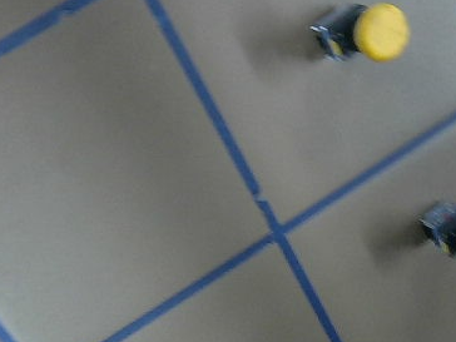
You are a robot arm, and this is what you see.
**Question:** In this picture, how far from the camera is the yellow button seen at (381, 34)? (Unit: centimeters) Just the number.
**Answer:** 39.9

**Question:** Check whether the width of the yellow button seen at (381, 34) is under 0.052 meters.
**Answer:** yes

